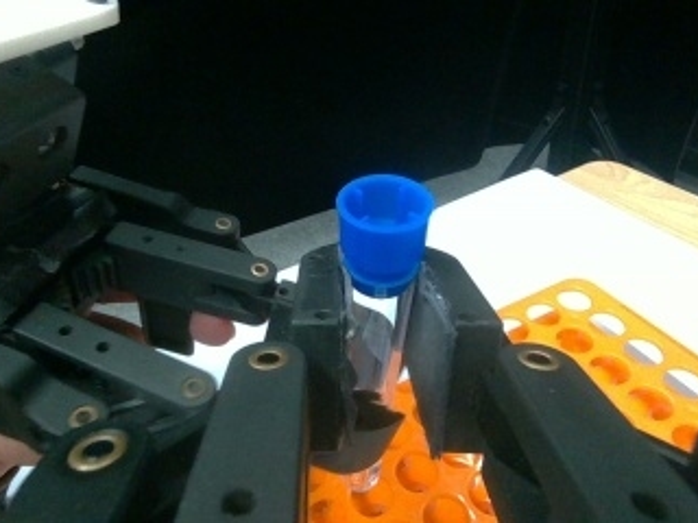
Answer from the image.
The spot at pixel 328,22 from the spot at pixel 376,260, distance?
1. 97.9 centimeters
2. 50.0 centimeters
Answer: 1. 97.9 centimeters
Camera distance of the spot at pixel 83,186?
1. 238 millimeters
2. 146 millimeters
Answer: 2. 146 millimeters
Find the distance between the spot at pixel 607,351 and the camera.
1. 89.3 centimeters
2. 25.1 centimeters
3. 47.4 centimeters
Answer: 2. 25.1 centimeters
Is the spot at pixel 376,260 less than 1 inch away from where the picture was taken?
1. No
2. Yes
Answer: 1. No
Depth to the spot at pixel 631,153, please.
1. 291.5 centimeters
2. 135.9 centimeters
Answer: 2. 135.9 centimeters
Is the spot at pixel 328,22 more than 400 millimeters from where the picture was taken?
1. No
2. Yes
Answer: 2. Yes
